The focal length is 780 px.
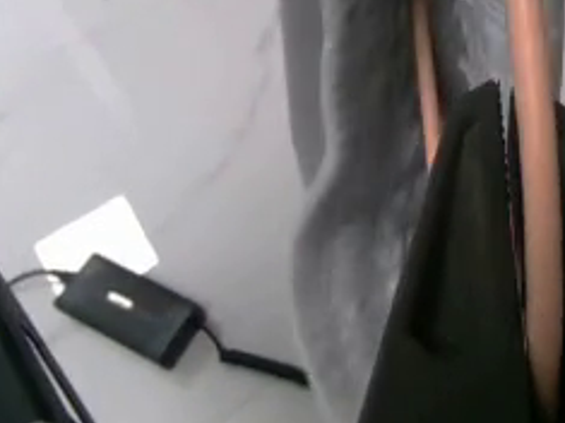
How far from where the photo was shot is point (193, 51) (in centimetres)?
147.5

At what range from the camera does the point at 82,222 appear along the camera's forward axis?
1346mm

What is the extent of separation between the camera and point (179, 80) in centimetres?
144.9

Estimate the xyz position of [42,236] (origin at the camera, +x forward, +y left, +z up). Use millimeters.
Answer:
(1350, 372, -35)

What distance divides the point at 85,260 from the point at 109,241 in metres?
0.05

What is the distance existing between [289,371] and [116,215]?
0.40 metres

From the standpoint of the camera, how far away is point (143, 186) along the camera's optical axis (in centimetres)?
135.5

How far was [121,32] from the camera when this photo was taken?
153.0 cm

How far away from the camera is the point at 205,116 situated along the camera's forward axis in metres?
1.40

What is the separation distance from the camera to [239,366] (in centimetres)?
117.5

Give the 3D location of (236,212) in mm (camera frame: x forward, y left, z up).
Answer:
(1296, 66, 1)

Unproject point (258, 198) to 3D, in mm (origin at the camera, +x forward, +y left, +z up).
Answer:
(1301, 33, 24)

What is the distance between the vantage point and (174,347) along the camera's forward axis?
1191 millimetres

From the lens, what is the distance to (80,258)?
4.315 ft

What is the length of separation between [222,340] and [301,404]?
0.512 ft
